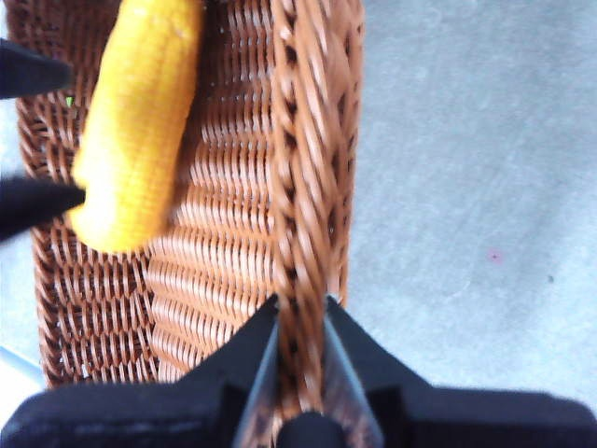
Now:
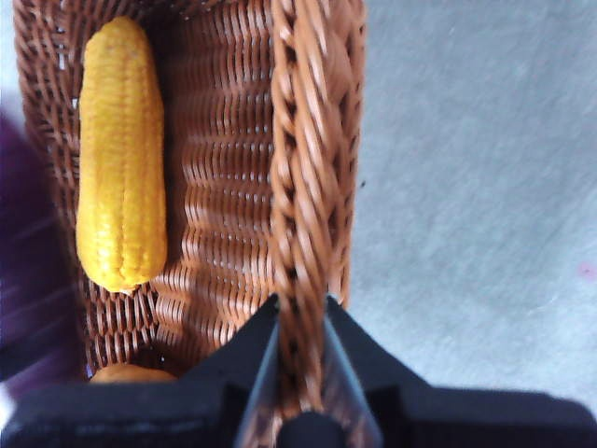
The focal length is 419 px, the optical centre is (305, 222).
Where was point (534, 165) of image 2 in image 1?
[439, 162]
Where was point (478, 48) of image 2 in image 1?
[381, 57]
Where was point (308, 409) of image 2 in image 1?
moved
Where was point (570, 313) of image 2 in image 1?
[483, 297]
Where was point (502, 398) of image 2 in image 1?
on the gripper
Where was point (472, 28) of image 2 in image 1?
[375, 39]
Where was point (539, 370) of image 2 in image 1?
[460, 354]
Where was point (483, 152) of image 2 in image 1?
[394, 153]
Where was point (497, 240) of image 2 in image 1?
[413, 233]
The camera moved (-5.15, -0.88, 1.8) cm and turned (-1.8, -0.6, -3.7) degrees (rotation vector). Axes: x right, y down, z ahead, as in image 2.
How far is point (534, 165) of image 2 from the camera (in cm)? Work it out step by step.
Same point in image 1: (439, 162)
Lens distortion: small
With the camera's turn undone = (439, 162) rotated by (1.8, 0.6, 3.7) degrees = (449, 157)
Shift in x = 449 − 534 = -85 px
Pixels from centre = 449 − 305 = 144 px
Depth = (focal length × move right − pixels from centre × move ahead) / shift = (419 × (-5.15) − 144 × 1.8) / (-85) = (-2157.85 − 259.2) / (-85) = -2417.05 / (-85) = 28.4 cm
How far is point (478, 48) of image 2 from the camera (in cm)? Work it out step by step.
Same point in image 1: (381, 57)
Lens distortion: small
With the camera's turn undone = (381, 57) rotated by (1.8, 0.6, 3.7) degrees = (398, 47)
Shift in x = 398 − 478 = -80 px
Pixels from centre = 398 − 305 = 93 px
Depth = (focal length × move right − pixels from centre × move ahead) / shift = (419 × (-5.15) − 93 × 1.8) / (-80) = (-2157.85 − 167.4) / (-80) = -2325.25 / (-80) = 29.1 cm
